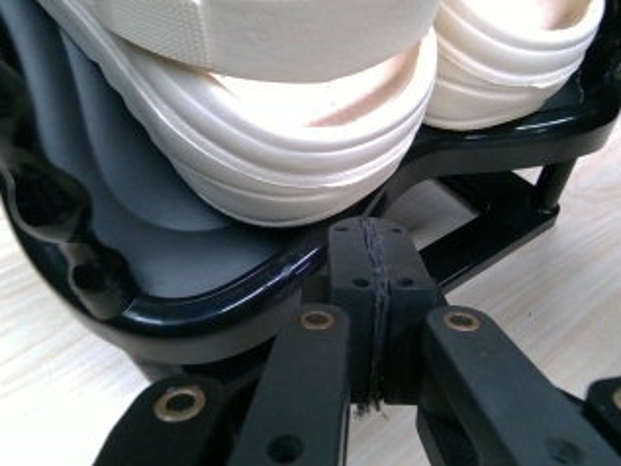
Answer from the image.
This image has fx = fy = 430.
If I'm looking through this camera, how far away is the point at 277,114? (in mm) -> Close to 113mm.
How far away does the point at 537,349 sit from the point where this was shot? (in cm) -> Somewhere near 22cm.
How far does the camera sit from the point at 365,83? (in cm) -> 12cm, roughly.
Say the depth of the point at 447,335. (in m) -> 0.07m.
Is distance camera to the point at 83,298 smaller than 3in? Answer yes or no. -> No.
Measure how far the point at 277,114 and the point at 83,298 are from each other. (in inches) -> Approximately 3in.
